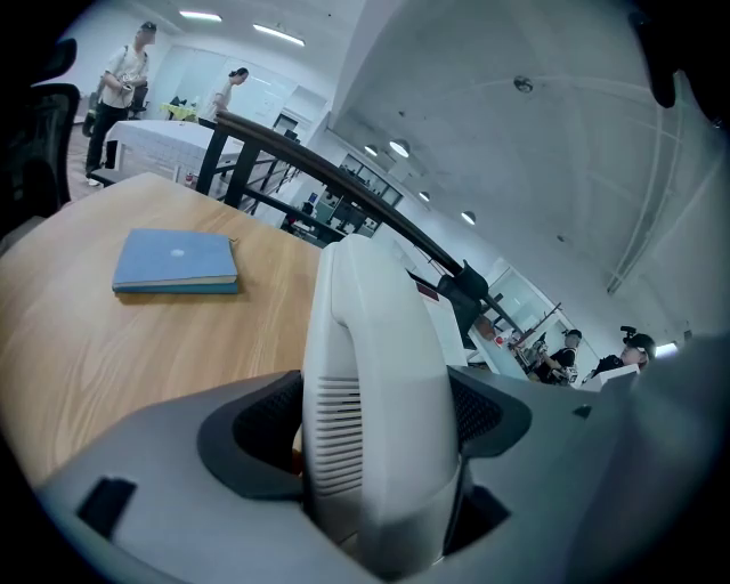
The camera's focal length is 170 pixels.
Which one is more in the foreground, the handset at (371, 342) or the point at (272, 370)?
the handset at (371, 342)
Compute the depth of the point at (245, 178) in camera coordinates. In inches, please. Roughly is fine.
20 inches
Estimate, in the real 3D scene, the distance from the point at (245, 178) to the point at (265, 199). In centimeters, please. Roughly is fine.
11 centimeters
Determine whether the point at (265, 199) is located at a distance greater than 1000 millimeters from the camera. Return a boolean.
false
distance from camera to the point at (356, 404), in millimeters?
89 millimeters
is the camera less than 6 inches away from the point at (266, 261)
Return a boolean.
false
